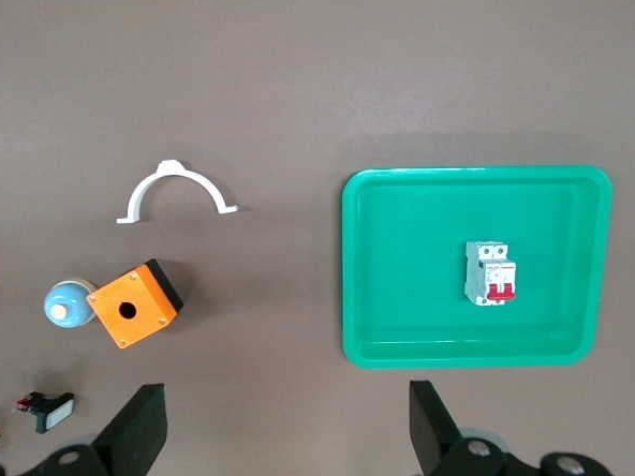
**Question:** Find the depth of the green tray near <399, 343>.
**Answer:** Around 0.571 m

**Question:** Which has more distance from the camera: point <179, 442> or point <132, 123>?
**Answer:** Point <179, 442>

**Question:** distance point <261, 306> and point <120, 388>
**Answer:** Around 0.240 m

**Question:** Estimate depth: point <251, 365>.
**Answer:** Around 0.580 m

**Question:** Which lies at a shorter distance from the camera: point <291, 94> or point <120, 388>?
**Answer:** Point <291, 94>

**Question:** Please give distance of the green tray near <399, 343> from point <132, 123>.
**Answer:** Around 0.453 m

**Question:** Find the depth of point <367, 231>.
**Answer:** Around 0.544 m

**Question:** i need the depth for point <261, 306>
**Answer:** Around 0.564 m

